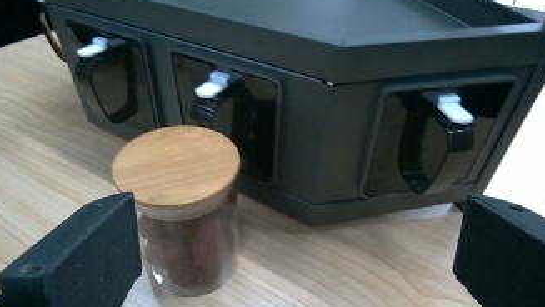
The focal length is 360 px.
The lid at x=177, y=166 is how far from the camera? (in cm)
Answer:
around 16.8 cm
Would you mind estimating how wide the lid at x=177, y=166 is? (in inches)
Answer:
around 2.2 in
